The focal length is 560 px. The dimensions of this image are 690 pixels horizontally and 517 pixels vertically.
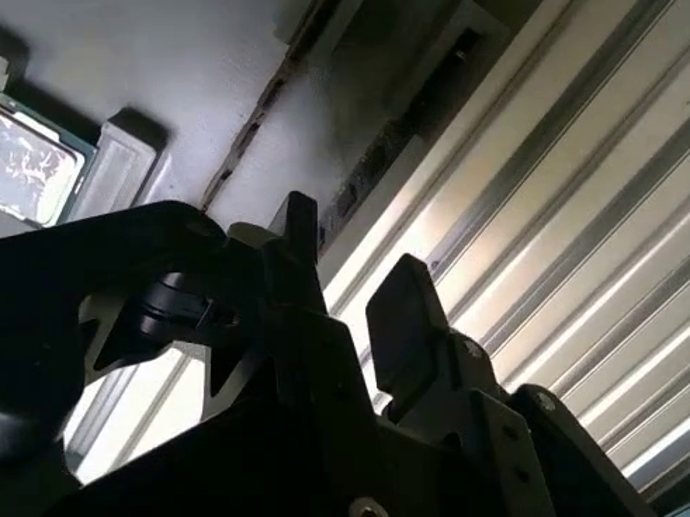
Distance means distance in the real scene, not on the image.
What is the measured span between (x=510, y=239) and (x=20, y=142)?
165 mm

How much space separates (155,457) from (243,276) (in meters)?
0.044

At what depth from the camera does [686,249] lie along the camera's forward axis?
205 millimetres

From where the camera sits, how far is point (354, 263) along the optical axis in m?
0.206

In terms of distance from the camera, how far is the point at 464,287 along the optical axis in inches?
8.35

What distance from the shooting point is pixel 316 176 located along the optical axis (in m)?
0.181

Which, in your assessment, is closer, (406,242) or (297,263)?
(297,263)

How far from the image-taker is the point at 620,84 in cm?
17.9

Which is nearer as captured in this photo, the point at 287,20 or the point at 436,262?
the point at 287,20

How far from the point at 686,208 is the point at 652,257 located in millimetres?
21

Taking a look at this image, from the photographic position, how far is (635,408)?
0.240 metres

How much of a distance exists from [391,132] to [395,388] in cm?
8.0

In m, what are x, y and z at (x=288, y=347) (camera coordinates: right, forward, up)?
(-0.009, 0.086, -0.014)

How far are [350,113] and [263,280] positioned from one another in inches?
3.38

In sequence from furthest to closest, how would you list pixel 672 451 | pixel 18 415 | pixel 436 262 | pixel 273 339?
pixel 672 451
pixel 436 262
pixel 273 339
pixel 18 415

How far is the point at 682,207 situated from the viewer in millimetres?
198

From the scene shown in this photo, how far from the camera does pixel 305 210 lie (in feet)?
0.451

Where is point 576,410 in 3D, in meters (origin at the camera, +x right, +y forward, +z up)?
(0.100, 0.239, -0.066)

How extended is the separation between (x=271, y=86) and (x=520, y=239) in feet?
0.338

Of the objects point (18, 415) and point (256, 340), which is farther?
point (256, 340)

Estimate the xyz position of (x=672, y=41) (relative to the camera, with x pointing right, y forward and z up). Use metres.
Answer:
(0.101, 0.173, 0.067)

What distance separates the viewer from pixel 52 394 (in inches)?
2.56

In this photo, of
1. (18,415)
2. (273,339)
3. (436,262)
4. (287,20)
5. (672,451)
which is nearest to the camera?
(18,415)
